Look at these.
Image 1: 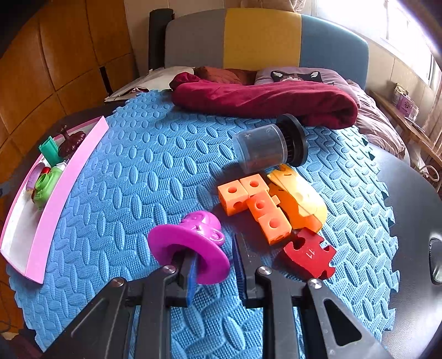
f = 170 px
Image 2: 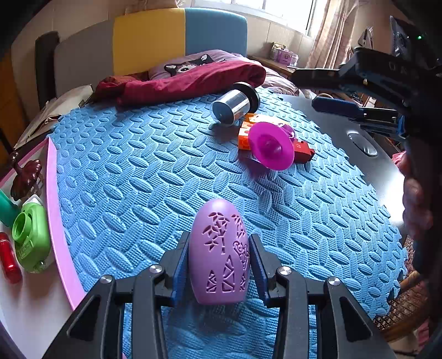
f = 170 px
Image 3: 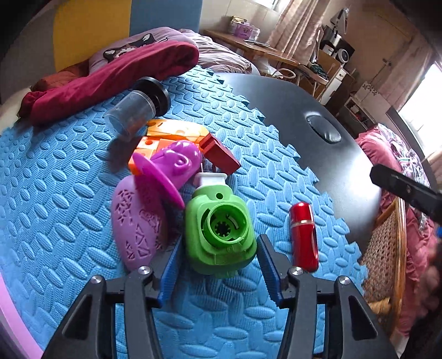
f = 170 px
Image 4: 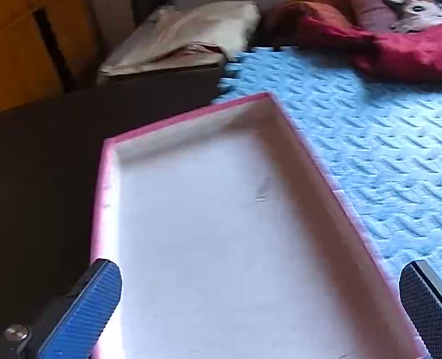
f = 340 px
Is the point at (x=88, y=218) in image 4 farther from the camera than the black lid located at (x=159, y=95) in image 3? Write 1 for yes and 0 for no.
1

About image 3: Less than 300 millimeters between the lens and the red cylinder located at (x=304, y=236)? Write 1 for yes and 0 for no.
1

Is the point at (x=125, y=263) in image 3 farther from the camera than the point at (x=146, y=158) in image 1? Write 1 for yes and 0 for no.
0

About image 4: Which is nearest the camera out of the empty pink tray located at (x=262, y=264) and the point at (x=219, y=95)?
the empty pink tray located at (x=262, y=264)

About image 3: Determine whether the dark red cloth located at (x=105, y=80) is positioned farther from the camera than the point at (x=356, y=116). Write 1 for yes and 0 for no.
0

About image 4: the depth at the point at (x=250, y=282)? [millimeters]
232 millimeters

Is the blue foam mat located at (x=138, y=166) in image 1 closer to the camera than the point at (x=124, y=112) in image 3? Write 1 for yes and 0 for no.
0

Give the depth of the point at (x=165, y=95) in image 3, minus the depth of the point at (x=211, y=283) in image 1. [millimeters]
52 millimeters

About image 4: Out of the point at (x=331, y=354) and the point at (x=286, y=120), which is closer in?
the point at (x=331, y=354)

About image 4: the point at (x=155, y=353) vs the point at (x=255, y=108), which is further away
the point at (x=255, y=108)

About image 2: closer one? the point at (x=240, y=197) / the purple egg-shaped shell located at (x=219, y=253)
the purple egg-shaped shell located at (x=219, y=253)

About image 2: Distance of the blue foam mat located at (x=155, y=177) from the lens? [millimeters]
163 millimeters

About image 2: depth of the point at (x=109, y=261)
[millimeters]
106 millimeters

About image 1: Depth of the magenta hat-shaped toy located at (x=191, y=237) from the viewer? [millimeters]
87 millimeters

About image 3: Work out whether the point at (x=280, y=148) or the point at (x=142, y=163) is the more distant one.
the point at (x=280, y=148)

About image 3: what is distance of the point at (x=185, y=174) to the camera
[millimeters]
121 millimeters

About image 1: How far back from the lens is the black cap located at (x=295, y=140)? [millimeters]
141 millimeters

